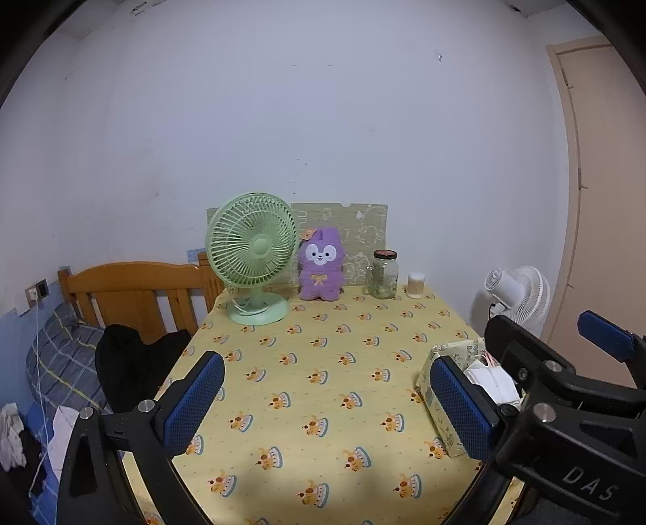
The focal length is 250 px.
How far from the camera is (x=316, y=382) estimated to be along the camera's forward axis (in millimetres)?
424

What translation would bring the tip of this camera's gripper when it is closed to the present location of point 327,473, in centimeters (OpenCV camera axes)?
(0.2, 21.0, 12.0)

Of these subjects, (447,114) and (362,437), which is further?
(447,114)

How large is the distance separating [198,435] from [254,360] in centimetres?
20.9

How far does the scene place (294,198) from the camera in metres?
0.75

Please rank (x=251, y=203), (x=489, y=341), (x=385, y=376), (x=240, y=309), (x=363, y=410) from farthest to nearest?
1. (x=240, y=309)
2. (x=251, y=203)
3. (x=385, y=376)
4. (x=363, y=410)
5. (x=489, y=341)

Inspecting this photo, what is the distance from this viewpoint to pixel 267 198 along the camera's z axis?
1.629ft

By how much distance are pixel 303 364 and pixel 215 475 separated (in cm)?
27.9

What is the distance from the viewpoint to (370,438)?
0.30m

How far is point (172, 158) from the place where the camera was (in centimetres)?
64.6

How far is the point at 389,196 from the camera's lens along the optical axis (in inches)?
30.13

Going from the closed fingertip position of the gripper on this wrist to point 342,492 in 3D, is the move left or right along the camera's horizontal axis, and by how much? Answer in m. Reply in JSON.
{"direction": "right", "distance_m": 0.021}

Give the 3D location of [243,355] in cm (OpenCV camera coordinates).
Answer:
(-17.5, 15.3, 49.1)

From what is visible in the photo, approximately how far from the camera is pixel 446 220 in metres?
0.81

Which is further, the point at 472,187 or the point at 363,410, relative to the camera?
the point at 472,187

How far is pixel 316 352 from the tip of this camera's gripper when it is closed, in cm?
39.3

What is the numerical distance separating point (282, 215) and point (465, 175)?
0.69m

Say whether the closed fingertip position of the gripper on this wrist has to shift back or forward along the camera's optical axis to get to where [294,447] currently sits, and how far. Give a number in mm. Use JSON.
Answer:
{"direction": "forward", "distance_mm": 160}

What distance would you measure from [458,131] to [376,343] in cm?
79.3

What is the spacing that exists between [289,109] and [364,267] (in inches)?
23.17

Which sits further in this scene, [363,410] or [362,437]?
[363,410]

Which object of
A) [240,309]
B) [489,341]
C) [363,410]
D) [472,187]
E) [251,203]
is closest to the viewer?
[489,341]

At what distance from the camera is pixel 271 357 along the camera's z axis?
0.49 m

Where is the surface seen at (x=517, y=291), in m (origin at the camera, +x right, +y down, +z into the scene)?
(0.702, 0.033, 0.716)

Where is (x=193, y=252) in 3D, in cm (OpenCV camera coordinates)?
(-45.7, -10.4, 76.7)

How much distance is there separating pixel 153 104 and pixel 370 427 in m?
1.12

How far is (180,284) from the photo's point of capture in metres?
0.78
